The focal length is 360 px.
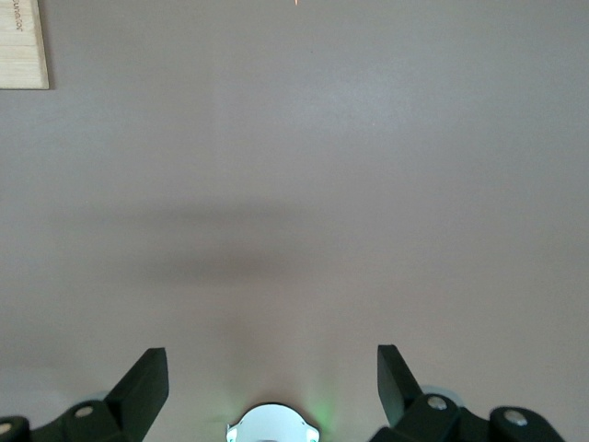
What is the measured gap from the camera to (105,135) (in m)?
0.608

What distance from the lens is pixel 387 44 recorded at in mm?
569

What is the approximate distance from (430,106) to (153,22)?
47.1 centimetres

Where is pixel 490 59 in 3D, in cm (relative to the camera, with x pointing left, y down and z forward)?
(-31.4, -26.4, 57.1)

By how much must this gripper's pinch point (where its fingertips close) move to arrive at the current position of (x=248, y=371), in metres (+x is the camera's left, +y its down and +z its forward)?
(0.084, 0.234, 0.536)

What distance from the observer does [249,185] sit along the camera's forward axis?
62.2 cm

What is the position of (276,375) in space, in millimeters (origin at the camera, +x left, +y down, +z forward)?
(40, 302, 701)

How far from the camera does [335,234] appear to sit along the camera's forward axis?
0.638 metres

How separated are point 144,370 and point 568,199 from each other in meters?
0.727

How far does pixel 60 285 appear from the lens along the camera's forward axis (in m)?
0.667

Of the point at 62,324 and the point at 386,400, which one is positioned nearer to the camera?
the point at 386,400

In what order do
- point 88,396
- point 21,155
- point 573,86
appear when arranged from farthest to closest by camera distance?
point 88,396
point 21,155
point 573,86

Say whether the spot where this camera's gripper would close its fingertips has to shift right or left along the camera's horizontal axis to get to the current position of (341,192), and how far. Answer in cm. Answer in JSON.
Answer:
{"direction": "right", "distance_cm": 8.9}

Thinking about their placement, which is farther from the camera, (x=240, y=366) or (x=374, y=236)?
(x=240, y=366)

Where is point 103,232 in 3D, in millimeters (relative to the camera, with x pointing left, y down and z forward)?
(352, 18, 644)

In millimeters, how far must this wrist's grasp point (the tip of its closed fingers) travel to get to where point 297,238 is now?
478

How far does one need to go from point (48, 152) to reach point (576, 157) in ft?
2.986

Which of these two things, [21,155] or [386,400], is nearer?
[386,400]

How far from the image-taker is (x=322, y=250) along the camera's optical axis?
2.116ft

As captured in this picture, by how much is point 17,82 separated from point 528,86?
0.848m

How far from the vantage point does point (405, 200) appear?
24.52 inches

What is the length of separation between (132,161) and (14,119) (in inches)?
8.26

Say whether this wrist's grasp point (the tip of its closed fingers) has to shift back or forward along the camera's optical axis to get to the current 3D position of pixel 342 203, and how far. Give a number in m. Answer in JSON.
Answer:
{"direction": "forward", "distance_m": 0.462}

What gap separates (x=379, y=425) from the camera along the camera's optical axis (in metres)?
0.721

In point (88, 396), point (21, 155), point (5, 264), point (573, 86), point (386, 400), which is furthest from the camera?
point (88, 396)

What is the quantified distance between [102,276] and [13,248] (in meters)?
0.170

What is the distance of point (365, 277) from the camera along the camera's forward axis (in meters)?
0.654
